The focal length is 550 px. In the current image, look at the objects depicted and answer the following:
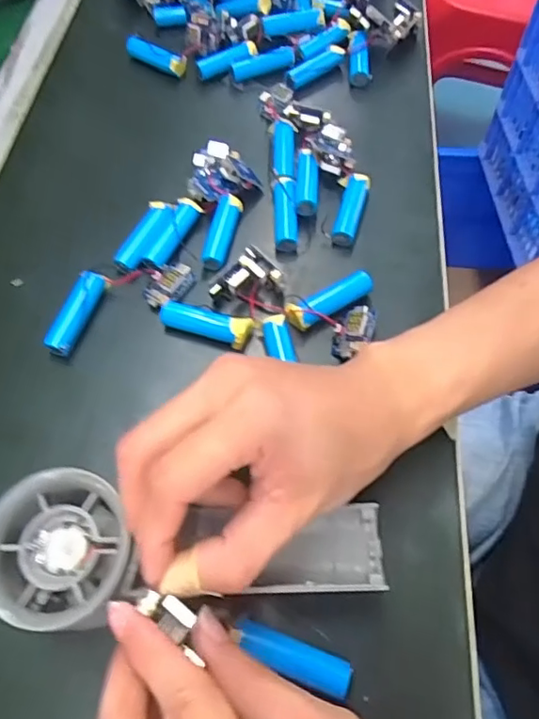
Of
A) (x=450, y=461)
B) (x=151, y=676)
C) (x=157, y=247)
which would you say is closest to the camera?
(x=151, y=676)

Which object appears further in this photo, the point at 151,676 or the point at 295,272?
the point at 295,272

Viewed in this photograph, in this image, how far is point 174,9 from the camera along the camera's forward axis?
0.42 m

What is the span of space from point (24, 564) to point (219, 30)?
389mm

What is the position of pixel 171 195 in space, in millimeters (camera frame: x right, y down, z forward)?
(-72, -121, 395)

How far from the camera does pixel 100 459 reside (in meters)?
0.31

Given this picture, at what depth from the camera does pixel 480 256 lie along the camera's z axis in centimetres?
113.3

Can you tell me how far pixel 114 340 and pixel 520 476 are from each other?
1.053 ft

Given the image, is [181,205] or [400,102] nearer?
[181,205]

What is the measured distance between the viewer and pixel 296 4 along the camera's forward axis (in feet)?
1.35

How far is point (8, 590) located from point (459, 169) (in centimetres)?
93.9

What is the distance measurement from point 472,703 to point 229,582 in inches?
4.97

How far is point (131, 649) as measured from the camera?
19.9cm

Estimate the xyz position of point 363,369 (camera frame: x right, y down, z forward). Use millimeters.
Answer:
(43, 4, 257)

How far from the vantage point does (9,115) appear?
0.40 m

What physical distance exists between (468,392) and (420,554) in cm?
8.1

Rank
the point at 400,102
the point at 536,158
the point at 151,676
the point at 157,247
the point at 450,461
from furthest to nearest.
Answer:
1. the point at 536,158
2. the point at 400,102
3. the point at 157,247
4. the point at 450,461
5. the point at 151,676

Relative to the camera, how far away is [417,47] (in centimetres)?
42.2

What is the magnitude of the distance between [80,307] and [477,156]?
81.0cm

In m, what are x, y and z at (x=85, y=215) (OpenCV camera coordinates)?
(-0.125, -0.098, 0.365)

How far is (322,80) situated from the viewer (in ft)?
1.32

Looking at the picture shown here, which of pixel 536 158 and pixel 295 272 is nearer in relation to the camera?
pixel 295 272

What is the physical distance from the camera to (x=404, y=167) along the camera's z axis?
14.32 inches
